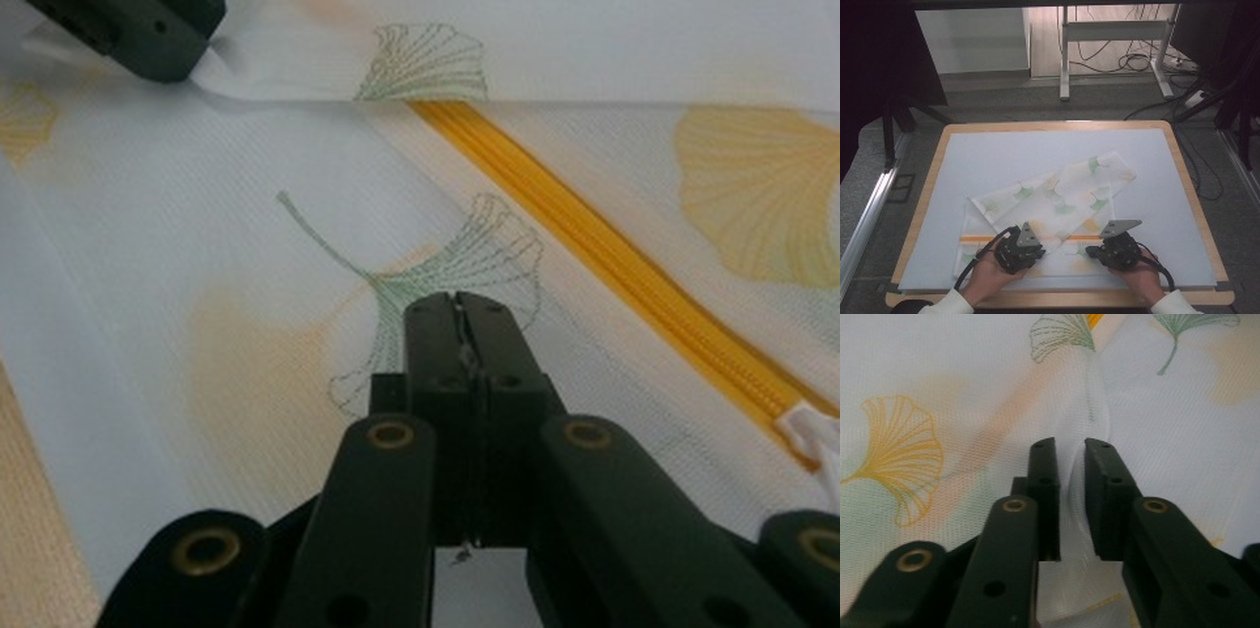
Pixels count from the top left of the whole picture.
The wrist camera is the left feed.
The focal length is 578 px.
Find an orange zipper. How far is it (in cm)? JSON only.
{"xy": [613, 271], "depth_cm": 11.5}
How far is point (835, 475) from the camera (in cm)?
9.3
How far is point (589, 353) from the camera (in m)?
0.110
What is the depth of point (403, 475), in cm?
6.0
